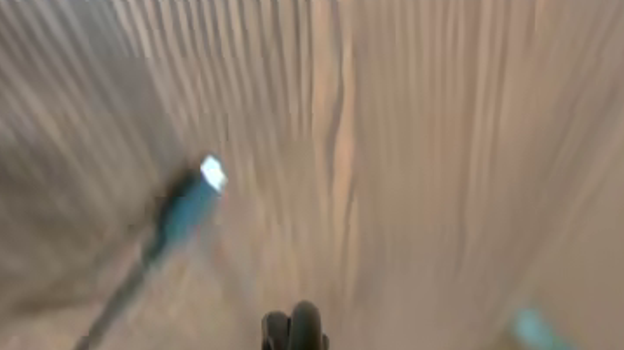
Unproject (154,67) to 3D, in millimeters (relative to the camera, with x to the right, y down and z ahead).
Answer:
(-44, -30, 160)

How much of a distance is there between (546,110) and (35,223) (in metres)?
0.322

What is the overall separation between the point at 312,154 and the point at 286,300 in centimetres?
11.5

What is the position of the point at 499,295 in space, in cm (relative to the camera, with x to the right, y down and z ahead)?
(24.3, 15.6, 72.4)

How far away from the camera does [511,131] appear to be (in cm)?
36.2

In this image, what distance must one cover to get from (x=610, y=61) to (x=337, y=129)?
25.5 cm

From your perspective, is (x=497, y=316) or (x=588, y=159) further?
(x=497, y=316)

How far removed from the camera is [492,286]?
0.661 metres

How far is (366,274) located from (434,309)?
8.23 inches

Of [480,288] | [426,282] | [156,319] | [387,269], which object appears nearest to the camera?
[156,319]

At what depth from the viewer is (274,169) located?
0.751ft

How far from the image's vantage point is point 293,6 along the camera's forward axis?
17.7 centimetres

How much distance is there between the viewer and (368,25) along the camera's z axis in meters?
0.206

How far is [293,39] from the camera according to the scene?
187mm

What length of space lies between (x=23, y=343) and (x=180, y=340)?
85mm

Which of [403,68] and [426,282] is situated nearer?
[403,68]

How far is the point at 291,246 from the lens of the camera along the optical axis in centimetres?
28.2

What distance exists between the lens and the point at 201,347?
0.293 metres

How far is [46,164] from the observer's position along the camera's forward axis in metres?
0.158

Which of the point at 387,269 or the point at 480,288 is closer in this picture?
the point at 387,269

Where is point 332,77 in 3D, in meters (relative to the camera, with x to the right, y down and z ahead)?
(0.008, -0.036, 0.213)

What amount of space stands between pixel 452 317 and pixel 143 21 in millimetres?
573

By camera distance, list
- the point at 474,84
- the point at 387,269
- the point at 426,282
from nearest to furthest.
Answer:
the point at 474,84 < the point at 387,269 < the point at 426,282
